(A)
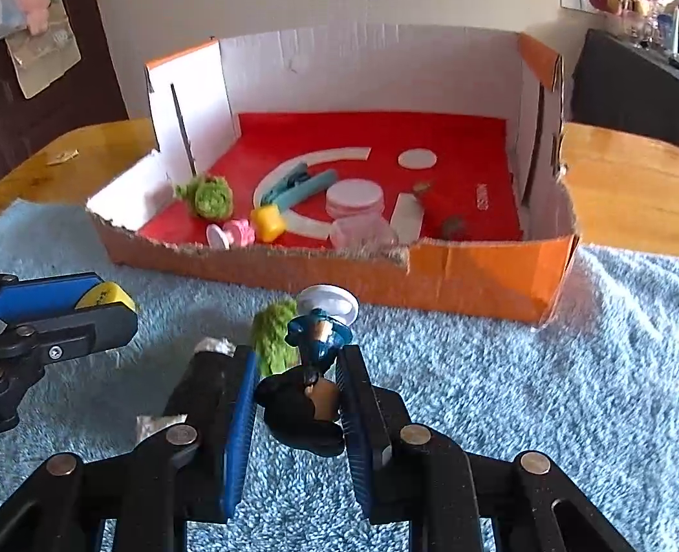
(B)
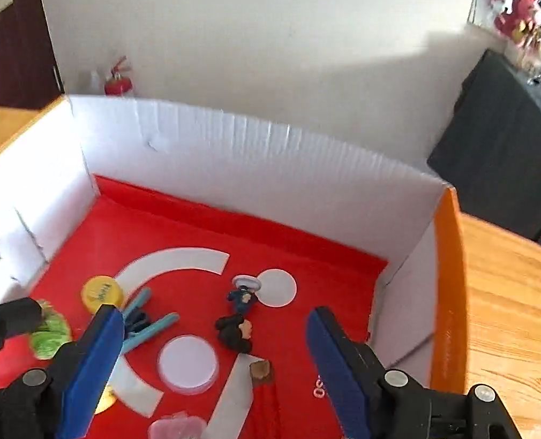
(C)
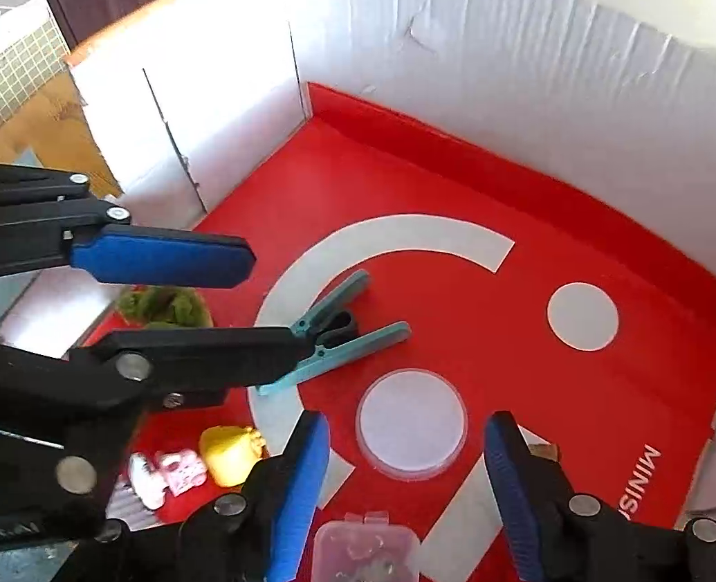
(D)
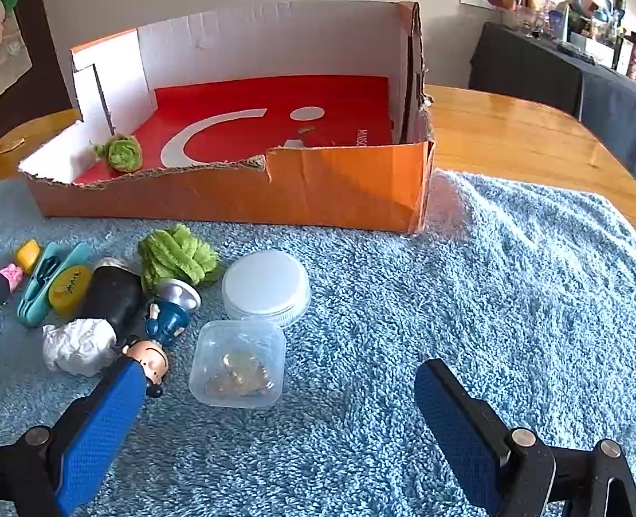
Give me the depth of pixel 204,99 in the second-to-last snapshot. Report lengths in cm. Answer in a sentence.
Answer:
Pixel 204,99 in the second-to-last snapshot sits about 17.6 centimetres away.
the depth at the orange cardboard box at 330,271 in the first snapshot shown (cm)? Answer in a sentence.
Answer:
It's about 17.5 centimetres away.
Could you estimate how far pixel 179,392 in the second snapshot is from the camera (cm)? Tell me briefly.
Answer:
18.1 centimetres.
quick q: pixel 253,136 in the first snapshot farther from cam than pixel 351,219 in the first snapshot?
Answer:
Yes.
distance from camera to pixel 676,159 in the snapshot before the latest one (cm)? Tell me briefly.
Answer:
12.0 centimetres.
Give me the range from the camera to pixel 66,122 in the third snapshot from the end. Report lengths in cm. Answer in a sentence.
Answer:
The camera is 21.1 centimetres from pixel 66,122 in the third snapshot from the end.
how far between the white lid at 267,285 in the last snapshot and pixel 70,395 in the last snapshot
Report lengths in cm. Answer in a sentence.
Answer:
It comes to 10.3 centimetres.
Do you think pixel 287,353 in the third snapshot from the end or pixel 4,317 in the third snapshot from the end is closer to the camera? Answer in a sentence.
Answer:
Pixel 4,317 in the third snapshot from the end is closer.
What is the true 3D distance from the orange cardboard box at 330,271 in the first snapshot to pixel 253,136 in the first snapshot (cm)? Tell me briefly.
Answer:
25.1 centimetres
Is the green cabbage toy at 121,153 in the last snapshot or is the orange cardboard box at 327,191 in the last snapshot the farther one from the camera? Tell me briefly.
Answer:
The green cabbage toy, by depth.
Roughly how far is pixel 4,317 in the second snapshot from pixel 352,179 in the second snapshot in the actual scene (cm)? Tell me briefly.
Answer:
roughly 19.7 centimetres
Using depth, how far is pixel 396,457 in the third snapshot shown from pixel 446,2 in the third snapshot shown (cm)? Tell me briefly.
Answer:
17.2 centimetres or so.
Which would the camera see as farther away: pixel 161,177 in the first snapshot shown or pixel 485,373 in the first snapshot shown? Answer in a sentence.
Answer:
Pixel 161,177 in the first snapshot shown lies farther out.
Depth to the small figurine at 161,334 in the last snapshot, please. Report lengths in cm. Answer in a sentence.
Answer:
That's 13.0 centimetres.
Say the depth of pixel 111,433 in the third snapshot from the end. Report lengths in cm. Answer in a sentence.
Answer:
Pixel 111,433 in the third snapshot from the end sits about 15.4 centimetres away.
